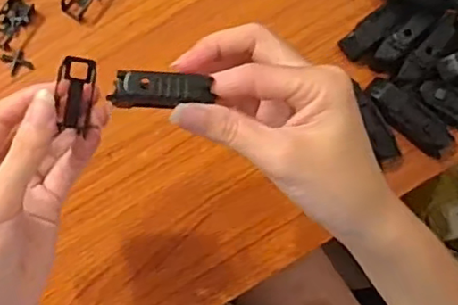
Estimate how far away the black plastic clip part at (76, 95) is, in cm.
31.5
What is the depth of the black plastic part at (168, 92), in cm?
28.7
